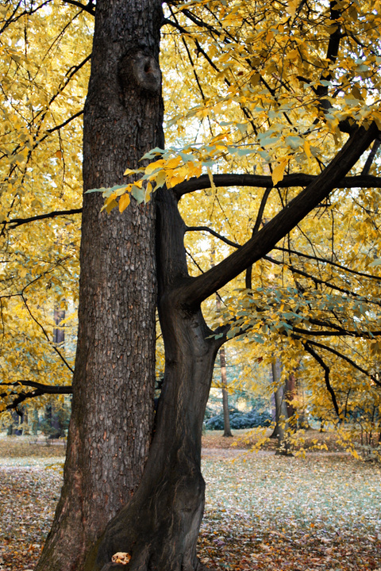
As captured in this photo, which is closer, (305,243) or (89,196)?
(89,196)

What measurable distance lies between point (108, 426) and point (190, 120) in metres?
5.19

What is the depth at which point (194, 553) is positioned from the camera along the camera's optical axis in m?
3.62

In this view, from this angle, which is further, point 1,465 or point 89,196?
point 1,465

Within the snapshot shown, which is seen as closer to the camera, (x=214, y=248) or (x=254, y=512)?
(x=254, y=512)

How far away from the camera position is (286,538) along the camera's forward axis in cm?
616

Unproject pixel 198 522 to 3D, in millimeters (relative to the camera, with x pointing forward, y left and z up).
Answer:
(3603, -57, -1764)

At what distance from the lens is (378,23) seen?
11.4 feet

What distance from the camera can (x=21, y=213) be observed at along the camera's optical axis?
653 cm

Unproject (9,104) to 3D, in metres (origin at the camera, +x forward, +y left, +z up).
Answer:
(5.85, 2.06, 2.05)

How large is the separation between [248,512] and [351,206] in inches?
212

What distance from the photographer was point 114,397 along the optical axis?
11.8 ft

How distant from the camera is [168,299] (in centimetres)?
407

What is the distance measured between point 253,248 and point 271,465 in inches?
519

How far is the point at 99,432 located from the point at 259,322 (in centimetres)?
151

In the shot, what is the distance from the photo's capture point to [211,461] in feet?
51.1

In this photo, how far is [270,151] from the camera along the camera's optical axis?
2.04 m

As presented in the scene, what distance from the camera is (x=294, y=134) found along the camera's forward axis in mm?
2078

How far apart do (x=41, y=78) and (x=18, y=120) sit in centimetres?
250

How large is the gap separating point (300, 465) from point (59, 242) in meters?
11.2

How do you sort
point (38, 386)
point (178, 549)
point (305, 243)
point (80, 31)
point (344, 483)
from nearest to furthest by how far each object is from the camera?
point (178, 549)
point (38, 386)
point (80, 31)
point (305, 243)
point (344, 483)

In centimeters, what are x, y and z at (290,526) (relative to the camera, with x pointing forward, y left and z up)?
(702, -147, -352)

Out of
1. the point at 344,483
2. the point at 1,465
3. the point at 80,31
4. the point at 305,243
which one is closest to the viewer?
the point at 80,31
